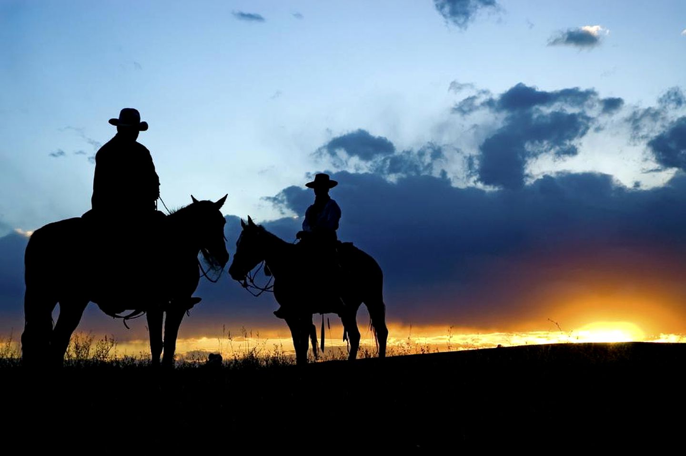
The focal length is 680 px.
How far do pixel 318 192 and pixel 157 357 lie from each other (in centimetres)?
537

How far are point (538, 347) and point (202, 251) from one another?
8491 millimetres

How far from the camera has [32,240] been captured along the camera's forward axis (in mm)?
10711

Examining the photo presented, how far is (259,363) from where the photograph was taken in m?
14.3

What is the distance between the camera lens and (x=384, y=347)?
17125mm

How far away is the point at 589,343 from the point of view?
16156 mm

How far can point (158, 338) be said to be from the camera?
1116 cm

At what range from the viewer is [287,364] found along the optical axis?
14.2 metres

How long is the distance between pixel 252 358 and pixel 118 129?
20.0 ft

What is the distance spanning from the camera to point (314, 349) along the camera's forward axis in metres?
15.1

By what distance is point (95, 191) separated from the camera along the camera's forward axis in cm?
1115

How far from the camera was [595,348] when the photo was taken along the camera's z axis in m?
15.0

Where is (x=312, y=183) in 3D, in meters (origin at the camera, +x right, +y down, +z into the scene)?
(-0.68, -0.98, 15.08)

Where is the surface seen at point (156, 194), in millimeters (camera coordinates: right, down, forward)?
(-3144, -557, 11477)

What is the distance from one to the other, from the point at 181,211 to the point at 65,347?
282 centimetres

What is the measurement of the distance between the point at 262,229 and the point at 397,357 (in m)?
4.23

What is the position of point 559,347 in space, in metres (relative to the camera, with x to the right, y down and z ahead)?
(4.93, 2.71, 15.58)
